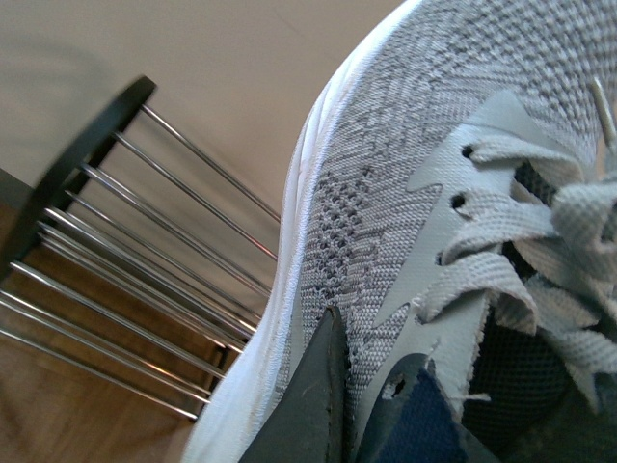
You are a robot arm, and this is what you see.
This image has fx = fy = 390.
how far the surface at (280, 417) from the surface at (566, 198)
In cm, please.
6.6 centimeters
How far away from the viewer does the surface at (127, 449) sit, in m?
0.712 meters
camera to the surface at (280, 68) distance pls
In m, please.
0.434 meters
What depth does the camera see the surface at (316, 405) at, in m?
0.065 meters
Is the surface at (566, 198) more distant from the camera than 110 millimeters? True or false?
false
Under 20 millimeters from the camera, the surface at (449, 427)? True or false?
false
